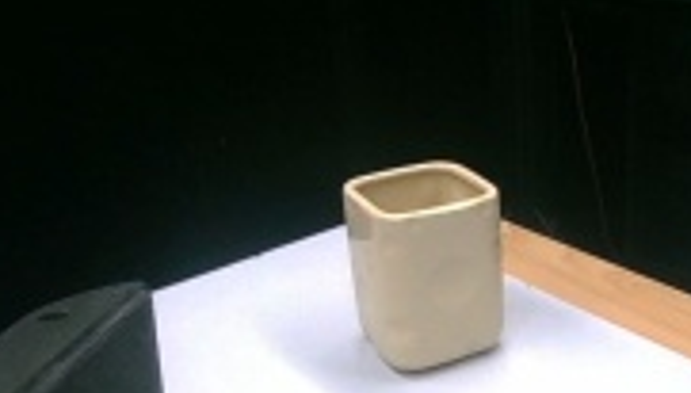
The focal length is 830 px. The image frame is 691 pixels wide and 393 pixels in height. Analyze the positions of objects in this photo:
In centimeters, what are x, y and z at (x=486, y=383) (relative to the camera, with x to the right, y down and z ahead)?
(8.7, 11.5, 49.6)

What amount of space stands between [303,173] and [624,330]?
997 millimetres

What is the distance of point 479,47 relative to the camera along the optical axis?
64.19 inches

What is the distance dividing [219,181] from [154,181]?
0.108 metres

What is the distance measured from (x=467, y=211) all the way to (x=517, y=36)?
1139 mm

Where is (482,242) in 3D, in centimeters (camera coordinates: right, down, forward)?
(8.3, 2.8, 49.0)

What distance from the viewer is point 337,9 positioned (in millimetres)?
1456

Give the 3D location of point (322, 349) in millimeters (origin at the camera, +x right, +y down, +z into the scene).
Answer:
(-14, 103, 557)

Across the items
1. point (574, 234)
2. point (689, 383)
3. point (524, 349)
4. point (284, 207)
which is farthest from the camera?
point (574, 234)

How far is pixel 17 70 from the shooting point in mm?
1213

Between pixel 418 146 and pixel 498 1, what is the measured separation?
30.8cm

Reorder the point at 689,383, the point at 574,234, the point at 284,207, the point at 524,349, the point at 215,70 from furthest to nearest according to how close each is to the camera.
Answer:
the point at 574,234
the point at 284,207
the point at 215,70
the point at 524,349
the point at 689,383

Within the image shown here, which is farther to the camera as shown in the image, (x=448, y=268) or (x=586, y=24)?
(x=586, y=24)

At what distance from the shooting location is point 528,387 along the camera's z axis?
0.485 metres

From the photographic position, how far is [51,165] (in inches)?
49.72

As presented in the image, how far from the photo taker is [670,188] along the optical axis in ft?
5.250

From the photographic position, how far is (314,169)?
149.8 centimetres

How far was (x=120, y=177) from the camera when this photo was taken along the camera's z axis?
1318 millimetres

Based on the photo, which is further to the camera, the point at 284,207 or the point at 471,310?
the point at 284,207

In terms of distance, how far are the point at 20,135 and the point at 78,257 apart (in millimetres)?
200

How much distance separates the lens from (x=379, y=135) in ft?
5.097

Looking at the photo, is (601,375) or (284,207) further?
(284,207)

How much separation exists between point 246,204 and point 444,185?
92.2 centimetres
